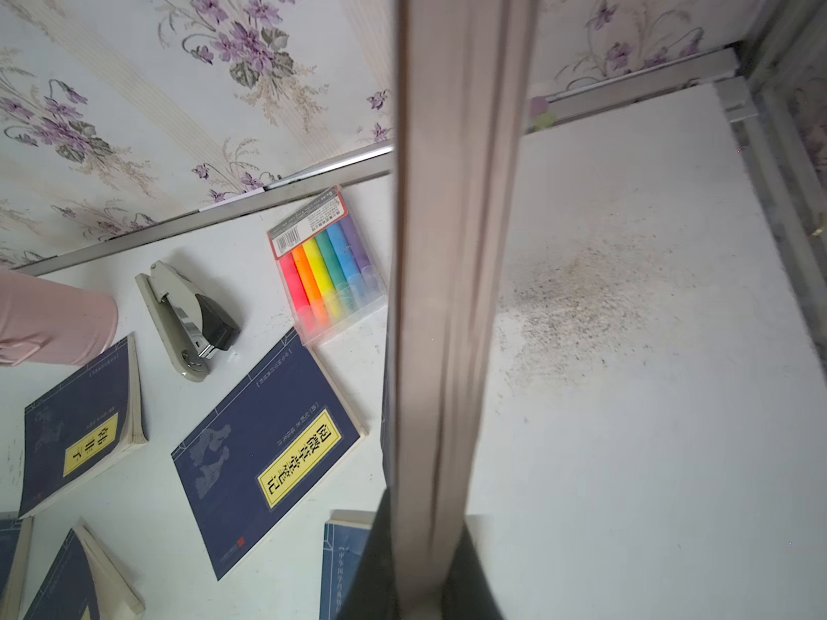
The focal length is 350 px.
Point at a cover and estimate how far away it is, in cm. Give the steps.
Position in the image: (262, 448)
Endpoints: (195, 516), (327, 381)
Apparent size = √((327 − 195)² + (516 − 381)²) = 189 px
Actual size ≈ 17.8 cm
Distance from the camera = focal length × actual size ÷ apparent size = 350 × 17.8 ÷ 189 = 33.0 cm
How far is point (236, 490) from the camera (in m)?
0.325
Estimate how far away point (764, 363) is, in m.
0.242
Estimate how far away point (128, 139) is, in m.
0.367
